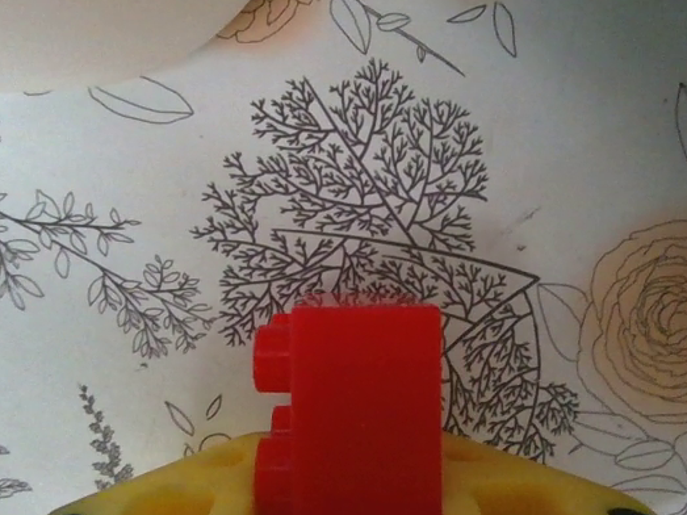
camera depth of the red brick located at 347,394	65 mm
the point at 541,300 depth from viewpoint	96 mm
distance camera to the point at 468,227	96 mm
camera distance the point at 472,63 minus the point at 543,472	24 mm
the point at 378,78 distance from lens	96 mm
